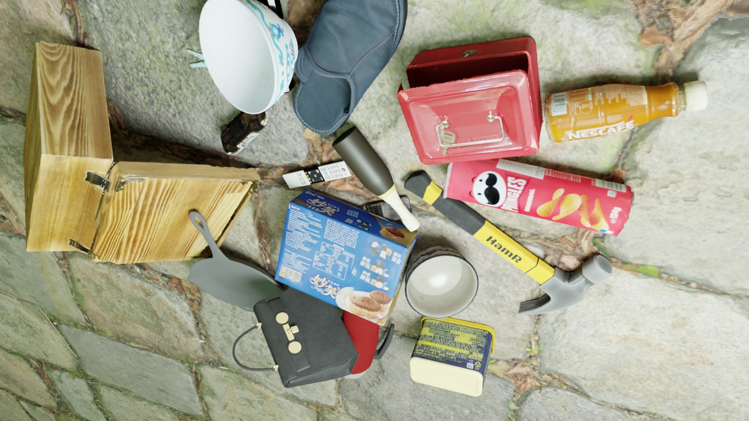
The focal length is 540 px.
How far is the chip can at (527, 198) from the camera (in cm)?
71.8
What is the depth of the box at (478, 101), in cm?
66.6
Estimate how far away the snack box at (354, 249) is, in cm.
88.0
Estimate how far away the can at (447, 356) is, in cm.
95.9
